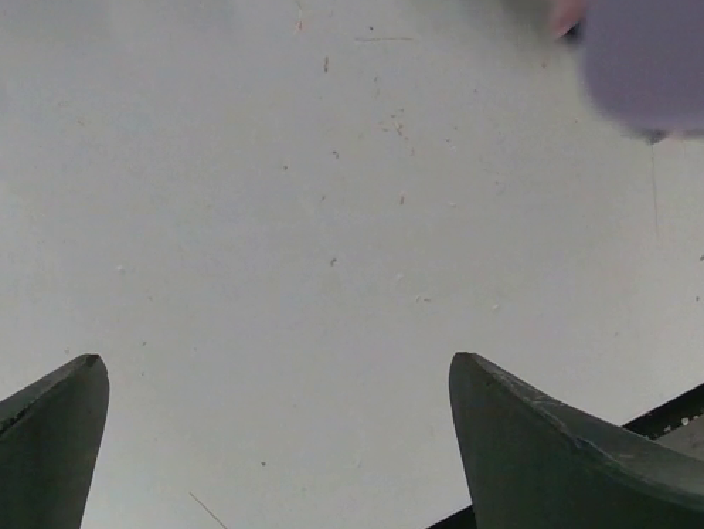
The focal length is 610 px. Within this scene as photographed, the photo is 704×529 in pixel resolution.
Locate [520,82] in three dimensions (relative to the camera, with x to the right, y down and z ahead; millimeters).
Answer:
(72, -78, 278)

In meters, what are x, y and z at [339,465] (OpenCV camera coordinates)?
(-0.006, 0.091, 0.271)

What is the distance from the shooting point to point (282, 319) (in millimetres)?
249

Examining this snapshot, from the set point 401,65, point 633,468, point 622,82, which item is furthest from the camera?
point 401,65

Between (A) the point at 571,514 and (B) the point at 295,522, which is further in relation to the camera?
(B) the point at 295,522

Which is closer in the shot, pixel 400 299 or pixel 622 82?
pixel 622 82

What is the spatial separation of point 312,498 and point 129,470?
3.27 inches

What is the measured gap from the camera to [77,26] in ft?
0.661

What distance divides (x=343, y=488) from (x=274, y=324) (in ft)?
0.284

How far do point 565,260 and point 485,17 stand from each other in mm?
118

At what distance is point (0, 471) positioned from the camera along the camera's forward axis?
86mm

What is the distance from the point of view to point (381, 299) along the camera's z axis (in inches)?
10.50

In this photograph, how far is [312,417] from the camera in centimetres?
26.2

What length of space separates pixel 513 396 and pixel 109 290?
0.159 m

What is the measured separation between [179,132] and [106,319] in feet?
0.245

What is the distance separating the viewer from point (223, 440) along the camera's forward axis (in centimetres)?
24.6

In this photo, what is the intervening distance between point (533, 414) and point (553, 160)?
8.25 inches

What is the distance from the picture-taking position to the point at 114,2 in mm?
205

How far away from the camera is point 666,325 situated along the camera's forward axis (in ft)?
1.115

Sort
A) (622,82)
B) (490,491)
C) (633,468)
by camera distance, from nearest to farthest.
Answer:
(633,468) < (490,491) < (622,82)

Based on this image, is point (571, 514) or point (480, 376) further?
point (480, 376)

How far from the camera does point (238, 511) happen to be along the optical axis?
0.834 feet

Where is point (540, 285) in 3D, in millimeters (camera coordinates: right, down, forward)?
(88, 11, 301)
